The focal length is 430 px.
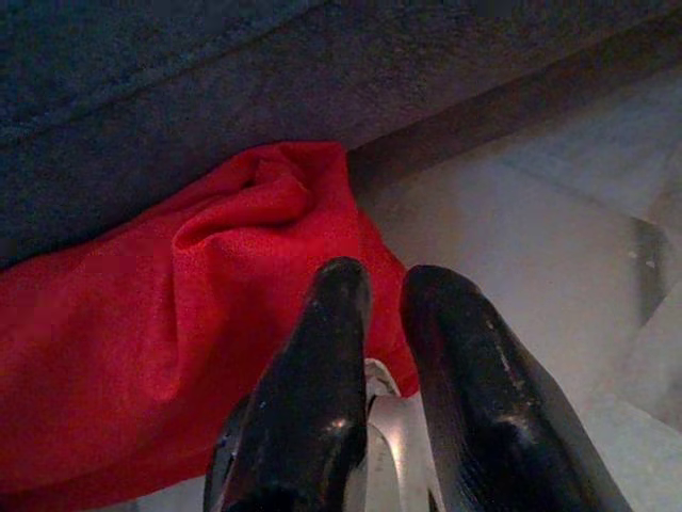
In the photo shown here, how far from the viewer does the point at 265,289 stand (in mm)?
184

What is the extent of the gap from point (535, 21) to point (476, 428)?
19.5 cm

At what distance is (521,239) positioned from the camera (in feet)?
1.474

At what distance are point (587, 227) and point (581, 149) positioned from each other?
0.285ft

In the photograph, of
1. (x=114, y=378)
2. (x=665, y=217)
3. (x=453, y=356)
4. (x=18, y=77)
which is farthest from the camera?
(x=665, y=217)

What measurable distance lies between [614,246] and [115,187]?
0.441 meters

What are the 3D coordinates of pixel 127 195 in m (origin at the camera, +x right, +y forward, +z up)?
(-0.100, 0.201, 0.026)

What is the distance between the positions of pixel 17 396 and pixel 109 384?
0.056 metres

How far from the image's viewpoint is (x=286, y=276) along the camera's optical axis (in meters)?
0.183

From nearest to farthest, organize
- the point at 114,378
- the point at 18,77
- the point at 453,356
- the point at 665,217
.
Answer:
the point at 453,356
the point at 18,77
the point at 114,378
the point at 665,217

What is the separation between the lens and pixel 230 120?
0.180 metres

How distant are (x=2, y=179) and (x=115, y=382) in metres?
0.098

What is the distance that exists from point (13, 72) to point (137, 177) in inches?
2.39

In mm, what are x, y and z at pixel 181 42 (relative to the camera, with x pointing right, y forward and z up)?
(-54, 145, 71)

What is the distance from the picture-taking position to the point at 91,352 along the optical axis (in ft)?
0.641

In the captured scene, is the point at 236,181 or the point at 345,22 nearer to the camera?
the point at 345,22

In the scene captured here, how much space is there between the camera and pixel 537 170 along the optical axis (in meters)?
0.462

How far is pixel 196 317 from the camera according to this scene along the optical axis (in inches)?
6.74

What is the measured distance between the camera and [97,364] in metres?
0.196

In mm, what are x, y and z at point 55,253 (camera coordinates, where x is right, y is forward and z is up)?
(-141, 211, -1)

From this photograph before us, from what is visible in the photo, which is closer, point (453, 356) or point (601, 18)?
point (453, 356)

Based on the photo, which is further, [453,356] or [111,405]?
[111,405]

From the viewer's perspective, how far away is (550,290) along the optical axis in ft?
1.412
